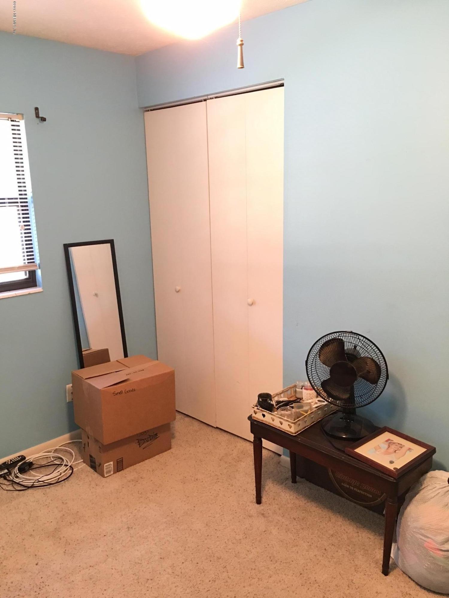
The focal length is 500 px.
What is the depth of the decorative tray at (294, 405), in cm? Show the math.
Edges: (251, 415), (337, 408)
Real size ≈ 42.8 cm
Size in the image = √((337 − 251)² + (415 − 408)²) = 86 px
Distance from the camera = focal length × real size ÷ size in the image = 500 × 42.8 ÷ 86 = 248.8 cm
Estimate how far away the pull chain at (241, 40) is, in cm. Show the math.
Edges: (239, 11), (240, 69)
Real size ≈ 12.9 cm
Size in the image = √((240 − 239)² + (69 − 11)²) = 58 px
Distance from the camera = focal length × real size ÷ size in the image = 500 × 12.9 ÷ 58 = 111.2 cm
